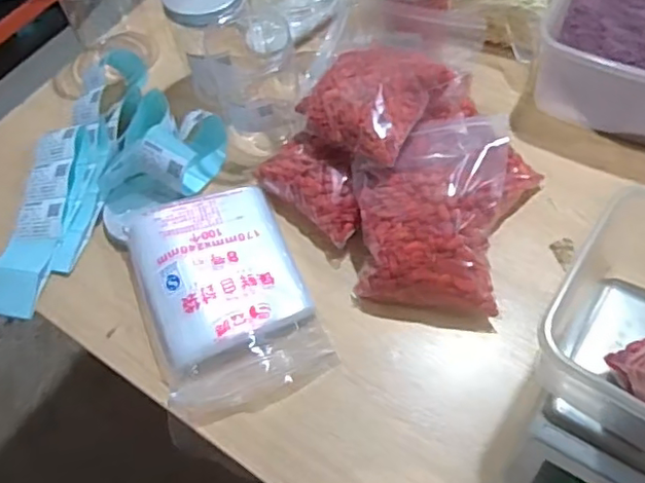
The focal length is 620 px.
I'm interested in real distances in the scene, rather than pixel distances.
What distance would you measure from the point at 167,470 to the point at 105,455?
0.450ft

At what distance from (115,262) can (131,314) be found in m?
0.069

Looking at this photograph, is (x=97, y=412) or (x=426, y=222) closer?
(x=426, y=222)

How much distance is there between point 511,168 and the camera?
68.9cm

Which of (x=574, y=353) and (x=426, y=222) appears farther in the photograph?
(x=426, y=222)

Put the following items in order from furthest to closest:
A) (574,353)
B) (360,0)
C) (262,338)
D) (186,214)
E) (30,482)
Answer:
(30,482)
(360,0)
(186,214)
(262,338)
(574,353)

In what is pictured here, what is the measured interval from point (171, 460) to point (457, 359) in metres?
0.964

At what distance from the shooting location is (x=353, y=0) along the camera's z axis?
857 mm

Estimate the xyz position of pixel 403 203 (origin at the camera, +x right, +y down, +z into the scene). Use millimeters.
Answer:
(83, -38, 638)

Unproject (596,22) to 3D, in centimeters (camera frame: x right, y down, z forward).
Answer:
(35.1, -28.2, 79.8)

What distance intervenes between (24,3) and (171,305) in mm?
1520

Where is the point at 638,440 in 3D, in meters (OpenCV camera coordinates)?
(0.258, 0.163, 0.510)

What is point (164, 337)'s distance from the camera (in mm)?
639

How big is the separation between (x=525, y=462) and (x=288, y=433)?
0.220 metres

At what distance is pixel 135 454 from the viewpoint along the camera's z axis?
1376 mm

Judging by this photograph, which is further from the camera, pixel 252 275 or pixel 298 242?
pixel 298 242

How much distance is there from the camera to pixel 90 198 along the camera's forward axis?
73.6cm

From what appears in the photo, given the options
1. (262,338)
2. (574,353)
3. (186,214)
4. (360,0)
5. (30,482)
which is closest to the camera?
(574,353)

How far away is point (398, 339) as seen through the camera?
646mm

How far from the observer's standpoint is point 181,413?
617 mm

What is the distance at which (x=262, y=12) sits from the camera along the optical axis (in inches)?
31.05

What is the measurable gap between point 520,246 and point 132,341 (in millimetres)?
440

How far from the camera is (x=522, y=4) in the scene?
0.777 meters
